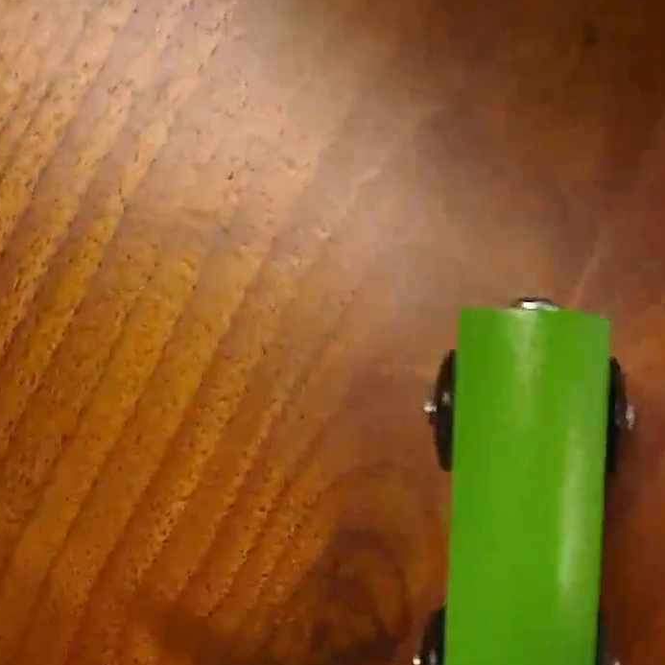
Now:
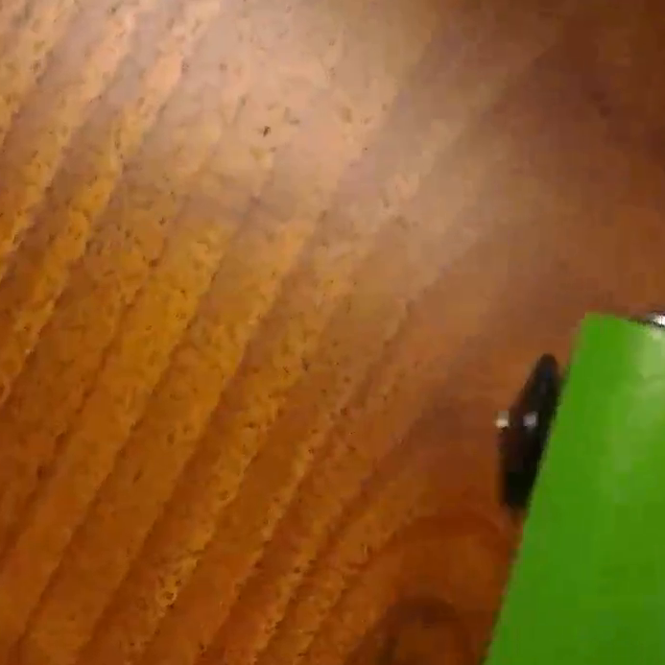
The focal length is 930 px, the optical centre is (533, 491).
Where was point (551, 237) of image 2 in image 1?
[448, 248]
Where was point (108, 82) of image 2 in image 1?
[112, 143]
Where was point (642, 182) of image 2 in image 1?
[516, 204]
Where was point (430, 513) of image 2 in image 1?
[363, 463]
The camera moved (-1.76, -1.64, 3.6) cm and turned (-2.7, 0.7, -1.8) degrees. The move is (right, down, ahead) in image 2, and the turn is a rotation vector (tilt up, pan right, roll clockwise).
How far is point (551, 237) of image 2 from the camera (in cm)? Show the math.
Same point in image 1: (448, 248)
Lens distortion: small
Corrected for the turn = (448, 248) rotated by (2.7, -0.7, 1.8) degrees = (444, 197)
Shift in x = 444 - 551 = -107 px
Pixels from centre = 444 - 533 = -89 px
Depth = (focal length * move right - pixels from centre * move ahead) / shift = (930 * (-1.76) - (-89) * 3.6) / (-107) = (-1636.8 - (-320.4)) / (-107) = -1316.4 / (-107) = 12.3 cm
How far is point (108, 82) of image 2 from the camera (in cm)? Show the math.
Same point in image 1: (112, 143)
Lens distortion: too large to triangulate
Depth ≈ 11.8 cm
